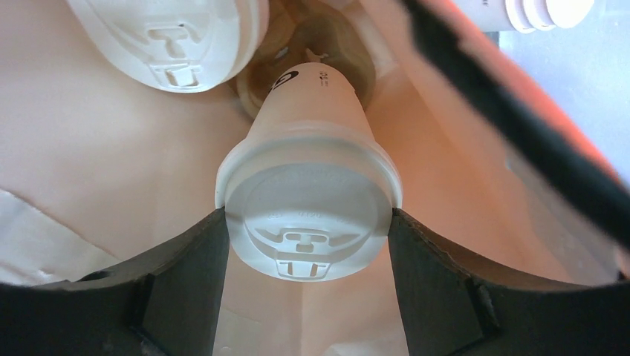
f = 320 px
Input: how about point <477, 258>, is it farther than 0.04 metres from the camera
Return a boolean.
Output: true
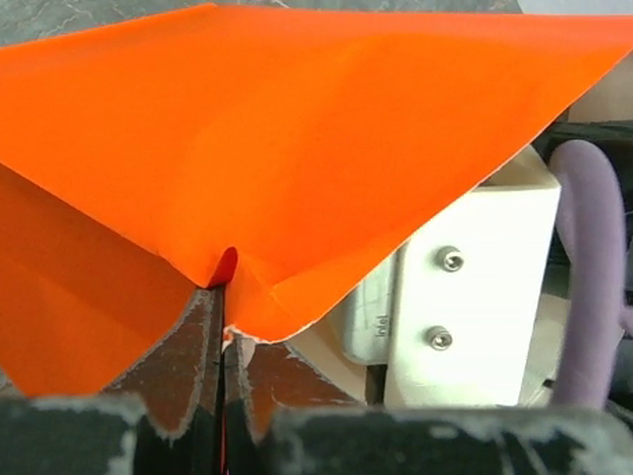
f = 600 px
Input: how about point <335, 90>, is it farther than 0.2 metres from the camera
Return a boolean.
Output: false
